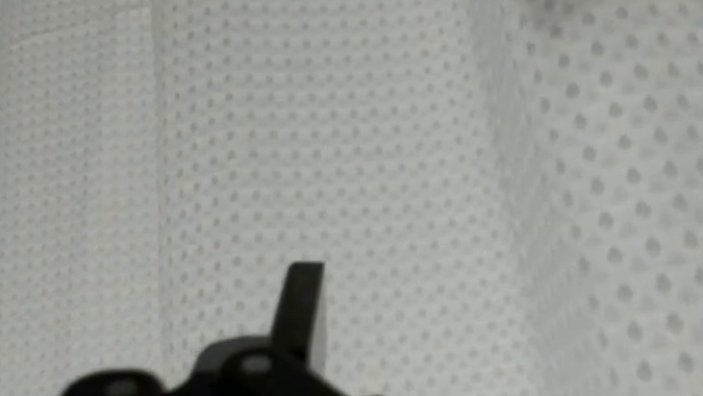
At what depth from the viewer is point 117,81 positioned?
0.522 metres

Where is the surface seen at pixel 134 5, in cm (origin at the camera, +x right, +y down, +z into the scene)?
(-14.9, -13.3, 53.9)

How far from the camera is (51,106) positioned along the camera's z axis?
21.48 inches

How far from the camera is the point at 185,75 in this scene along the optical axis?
38.6 cm

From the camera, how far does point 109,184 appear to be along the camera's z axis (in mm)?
498

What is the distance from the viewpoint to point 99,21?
544 mm

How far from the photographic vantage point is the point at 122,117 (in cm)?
51.1

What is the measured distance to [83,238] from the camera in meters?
0.492

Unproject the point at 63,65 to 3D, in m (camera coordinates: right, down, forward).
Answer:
(-0.201, -0.093, 0.550)

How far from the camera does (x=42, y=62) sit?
1.856 ft

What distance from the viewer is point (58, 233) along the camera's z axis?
0.503m
